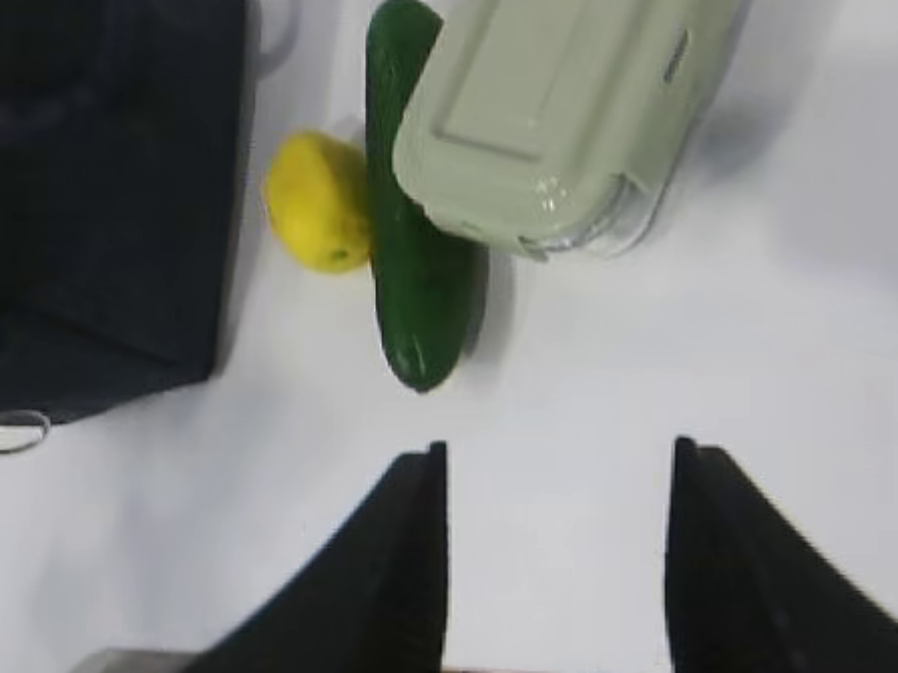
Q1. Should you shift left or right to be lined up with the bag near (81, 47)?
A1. Left.

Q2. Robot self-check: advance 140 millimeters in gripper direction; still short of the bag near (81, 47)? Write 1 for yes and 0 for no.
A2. 1

